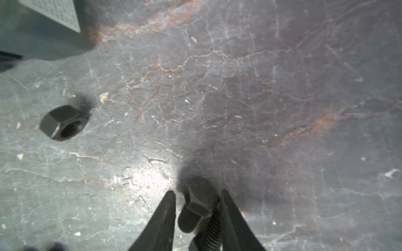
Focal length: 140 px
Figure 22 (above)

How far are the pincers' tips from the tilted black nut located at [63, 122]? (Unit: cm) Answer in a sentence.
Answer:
I'd put it at 9.6 cm.
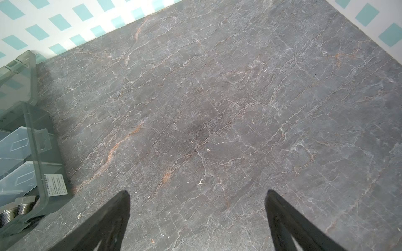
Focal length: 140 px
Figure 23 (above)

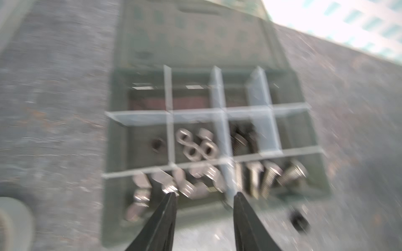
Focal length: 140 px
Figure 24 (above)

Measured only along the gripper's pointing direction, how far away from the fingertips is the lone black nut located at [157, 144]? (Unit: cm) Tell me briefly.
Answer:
11.9 cm along the approach axis.
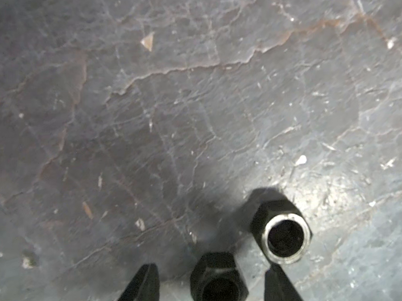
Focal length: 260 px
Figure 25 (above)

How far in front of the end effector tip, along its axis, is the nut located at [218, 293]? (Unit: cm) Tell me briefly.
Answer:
Looks like 0.6 cm.
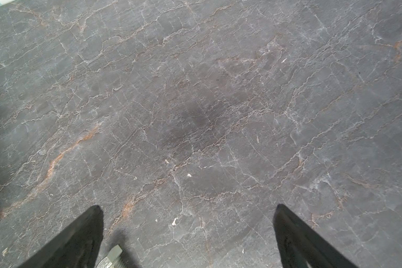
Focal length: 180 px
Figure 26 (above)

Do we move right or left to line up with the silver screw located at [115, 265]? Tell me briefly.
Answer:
Going by the photo, left.
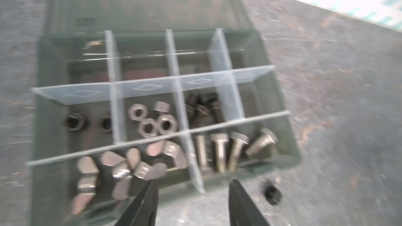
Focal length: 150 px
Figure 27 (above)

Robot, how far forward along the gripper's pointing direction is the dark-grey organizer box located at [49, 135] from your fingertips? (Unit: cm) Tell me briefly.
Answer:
About 7.1 cm.
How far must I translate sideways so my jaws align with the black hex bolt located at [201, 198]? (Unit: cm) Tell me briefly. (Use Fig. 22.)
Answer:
Just about 0.3 cm to the right.
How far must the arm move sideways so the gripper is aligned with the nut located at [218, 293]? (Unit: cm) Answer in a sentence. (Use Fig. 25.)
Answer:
I'd say 0.5 cm to the right.
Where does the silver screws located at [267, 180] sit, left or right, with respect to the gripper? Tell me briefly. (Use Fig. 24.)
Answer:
Easy: right.
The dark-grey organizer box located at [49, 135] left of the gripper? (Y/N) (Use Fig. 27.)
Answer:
Y.
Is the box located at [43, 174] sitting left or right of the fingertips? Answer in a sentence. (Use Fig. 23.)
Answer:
Pretty sure it's left.
